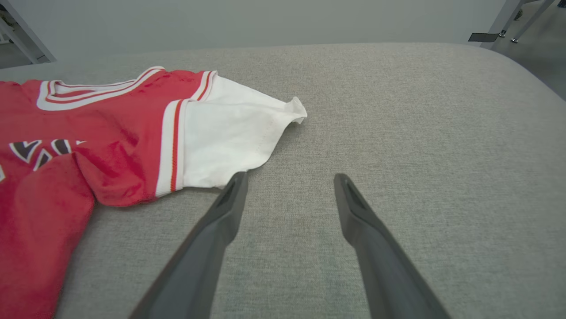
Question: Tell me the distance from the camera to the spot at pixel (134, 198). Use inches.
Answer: 6.1 inches.

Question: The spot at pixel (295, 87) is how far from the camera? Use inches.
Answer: 9.7 inches.

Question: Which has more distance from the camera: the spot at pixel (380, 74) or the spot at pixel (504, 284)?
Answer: The spot at pixel (380, 74).

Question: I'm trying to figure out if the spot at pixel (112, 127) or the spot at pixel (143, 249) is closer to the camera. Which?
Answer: The spot at pixel (143, 249).

